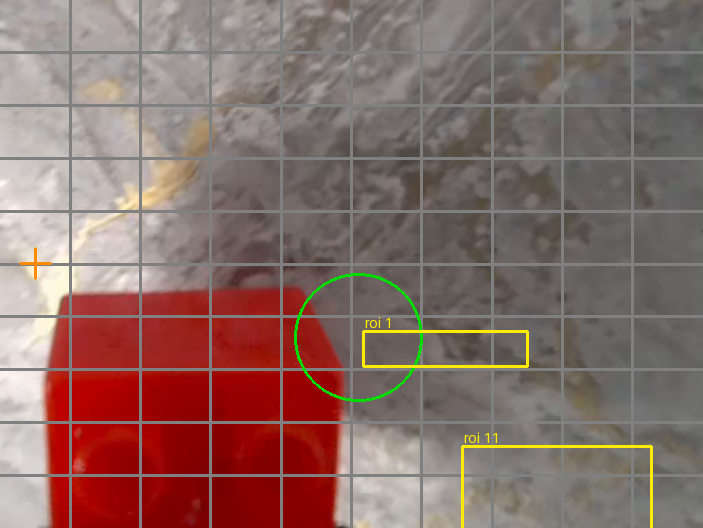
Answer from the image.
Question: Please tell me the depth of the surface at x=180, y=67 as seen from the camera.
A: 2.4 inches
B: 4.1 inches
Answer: B

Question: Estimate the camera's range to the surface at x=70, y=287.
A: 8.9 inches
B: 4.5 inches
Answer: B

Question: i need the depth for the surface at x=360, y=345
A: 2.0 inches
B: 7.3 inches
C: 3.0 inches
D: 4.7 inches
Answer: D

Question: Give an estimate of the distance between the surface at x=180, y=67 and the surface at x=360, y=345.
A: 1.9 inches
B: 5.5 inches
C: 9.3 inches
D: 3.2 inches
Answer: A

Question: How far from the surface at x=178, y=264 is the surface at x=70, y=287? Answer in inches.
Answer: 0.7 inches.

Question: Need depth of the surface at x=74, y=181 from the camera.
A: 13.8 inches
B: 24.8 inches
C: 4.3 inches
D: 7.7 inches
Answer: C

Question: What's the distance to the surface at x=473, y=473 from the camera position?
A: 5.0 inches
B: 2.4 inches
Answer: A

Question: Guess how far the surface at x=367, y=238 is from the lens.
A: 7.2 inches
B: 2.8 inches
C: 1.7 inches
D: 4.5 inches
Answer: D

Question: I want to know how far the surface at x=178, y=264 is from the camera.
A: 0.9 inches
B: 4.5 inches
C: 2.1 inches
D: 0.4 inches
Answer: B

